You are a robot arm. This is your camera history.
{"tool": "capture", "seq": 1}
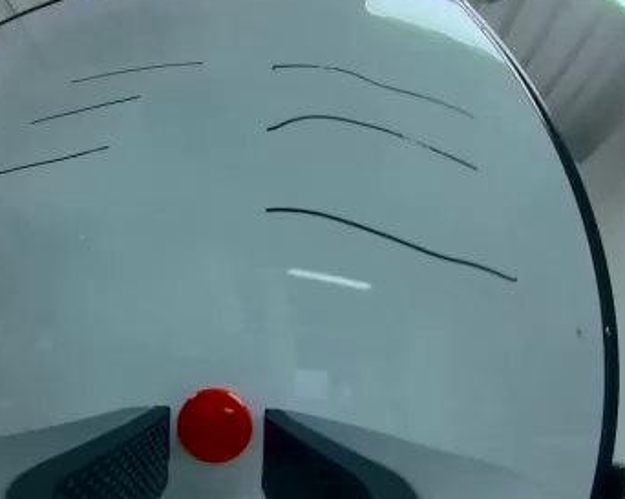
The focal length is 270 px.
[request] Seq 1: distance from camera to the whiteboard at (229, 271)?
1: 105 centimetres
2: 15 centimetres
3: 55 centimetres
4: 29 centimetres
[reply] 2
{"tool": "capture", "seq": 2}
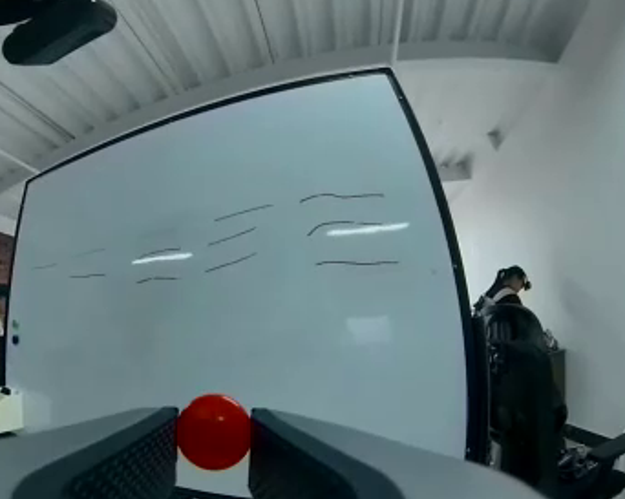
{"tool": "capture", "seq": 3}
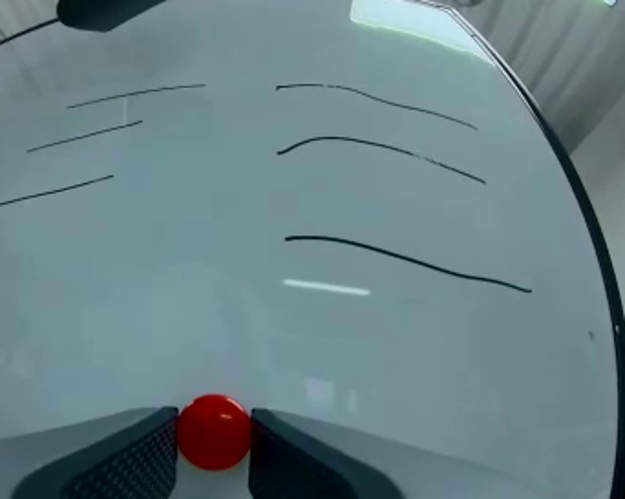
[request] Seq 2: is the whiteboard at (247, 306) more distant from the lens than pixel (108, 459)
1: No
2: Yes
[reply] 2
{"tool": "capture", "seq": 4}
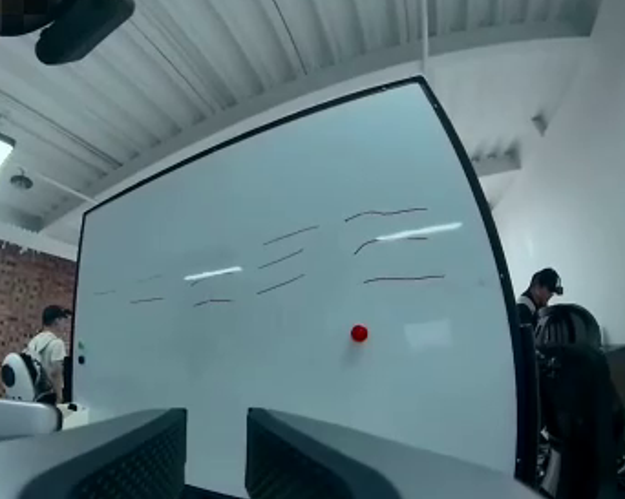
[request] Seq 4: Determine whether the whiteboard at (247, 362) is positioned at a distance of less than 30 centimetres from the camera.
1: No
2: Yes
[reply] 1
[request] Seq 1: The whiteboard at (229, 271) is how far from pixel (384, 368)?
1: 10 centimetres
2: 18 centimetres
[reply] 1
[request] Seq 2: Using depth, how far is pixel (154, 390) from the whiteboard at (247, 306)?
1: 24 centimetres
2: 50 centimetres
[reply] 1
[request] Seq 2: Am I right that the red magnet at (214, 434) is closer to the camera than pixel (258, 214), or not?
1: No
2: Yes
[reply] 2
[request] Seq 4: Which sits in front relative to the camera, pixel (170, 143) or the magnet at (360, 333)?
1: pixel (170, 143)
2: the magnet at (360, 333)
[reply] 2
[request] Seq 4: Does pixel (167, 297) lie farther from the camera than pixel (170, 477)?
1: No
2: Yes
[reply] 2
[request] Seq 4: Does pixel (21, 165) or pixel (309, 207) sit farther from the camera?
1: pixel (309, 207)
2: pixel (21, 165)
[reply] 2
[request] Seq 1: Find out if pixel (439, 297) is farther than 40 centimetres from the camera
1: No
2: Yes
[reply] 1
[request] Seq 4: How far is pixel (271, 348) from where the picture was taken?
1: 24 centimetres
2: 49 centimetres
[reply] 2
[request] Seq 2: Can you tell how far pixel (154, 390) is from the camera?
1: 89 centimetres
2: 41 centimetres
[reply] 2
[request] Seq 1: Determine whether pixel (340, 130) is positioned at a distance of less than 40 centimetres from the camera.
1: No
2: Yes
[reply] 2
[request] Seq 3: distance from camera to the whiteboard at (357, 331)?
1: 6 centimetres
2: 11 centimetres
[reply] 2
